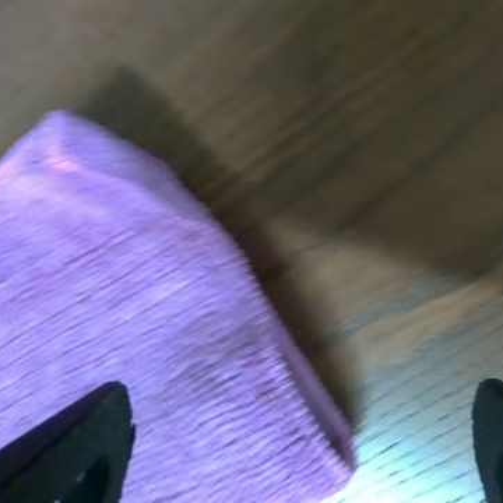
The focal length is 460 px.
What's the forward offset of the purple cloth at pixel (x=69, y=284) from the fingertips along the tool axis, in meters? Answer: roughly 0.08 meters
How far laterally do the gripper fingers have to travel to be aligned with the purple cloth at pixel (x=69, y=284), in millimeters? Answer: left 88 millimeters
